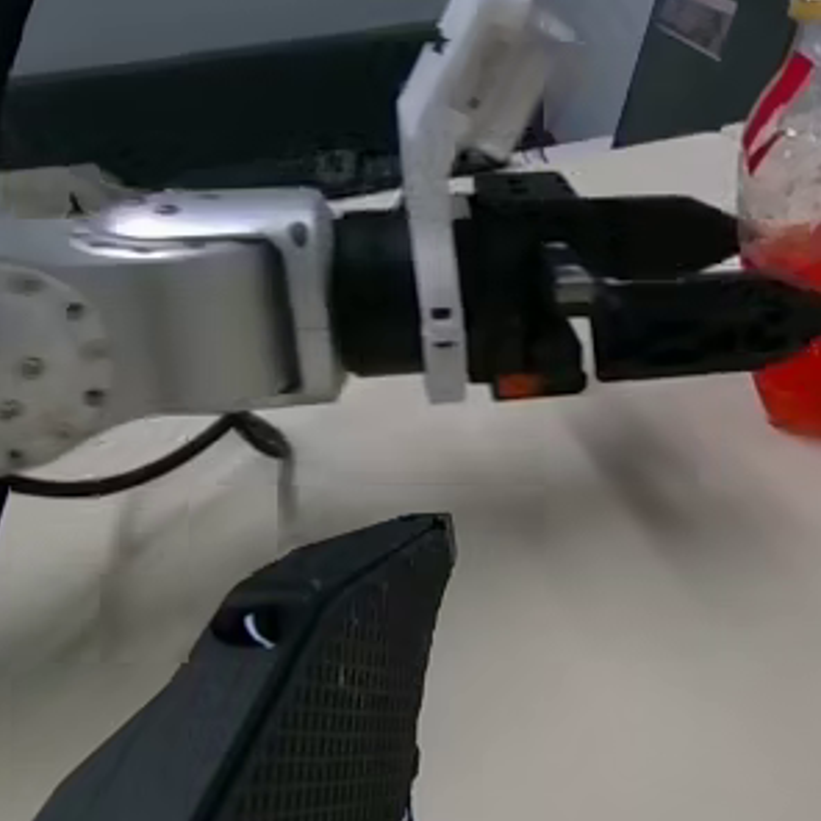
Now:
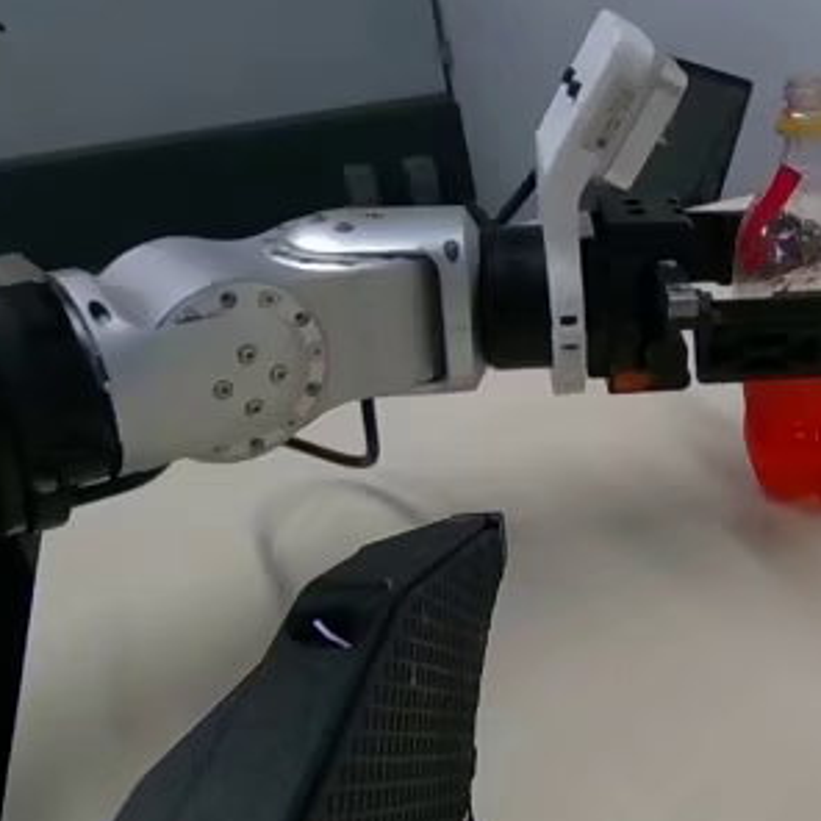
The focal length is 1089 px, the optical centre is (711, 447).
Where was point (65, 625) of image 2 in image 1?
[38, 521]
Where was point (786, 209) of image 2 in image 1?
[793, 104]
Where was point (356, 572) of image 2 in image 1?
on the gripper
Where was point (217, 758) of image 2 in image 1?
on the gripper
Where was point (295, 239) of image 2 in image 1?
moved
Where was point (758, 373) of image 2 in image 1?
moved
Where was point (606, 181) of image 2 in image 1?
moved
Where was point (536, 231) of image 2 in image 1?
moved
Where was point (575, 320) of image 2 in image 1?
moved
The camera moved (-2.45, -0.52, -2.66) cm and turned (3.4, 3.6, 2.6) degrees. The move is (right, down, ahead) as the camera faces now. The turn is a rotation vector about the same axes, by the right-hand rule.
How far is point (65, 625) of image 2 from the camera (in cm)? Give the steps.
Same point in image 1: (38, 521)
Lens distortion: too large to triangulate
Depth ≈ 37.9 cm
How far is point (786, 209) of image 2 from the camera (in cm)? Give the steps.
Same point in image 1: (793, 104)
Lens distortion: small
With the camera's turn undone = (793, 104) rotated by (-3.4, -3.6, -2.6) degrees = (710, 173)
Disparity in x = 710 − 786 = -76 px
Pixels from centre = 710 − 711 = -1 px
Depth = (focal length × move right − pixels from centre × move ahead) / disparity = (1089 × (-2.45) − (-1) × (-2.66)) / (-76) = (-2668.05 − 2.66) / (-76) = -2670.71 / (-76) = 35.1 cm
